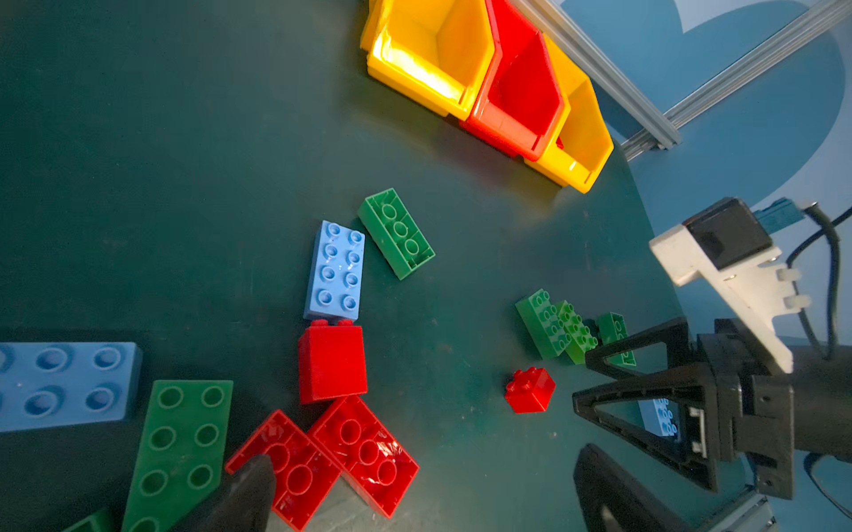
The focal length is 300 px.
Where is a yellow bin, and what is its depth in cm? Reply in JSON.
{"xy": [427, 41], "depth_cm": 37.7}
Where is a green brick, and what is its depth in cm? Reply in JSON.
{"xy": [182, 446], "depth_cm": 13.3}
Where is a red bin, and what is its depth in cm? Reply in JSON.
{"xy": [519, 106], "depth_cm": 41.3}
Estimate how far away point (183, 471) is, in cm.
13.0
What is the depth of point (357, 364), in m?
0.176
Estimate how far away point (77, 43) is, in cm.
17.5
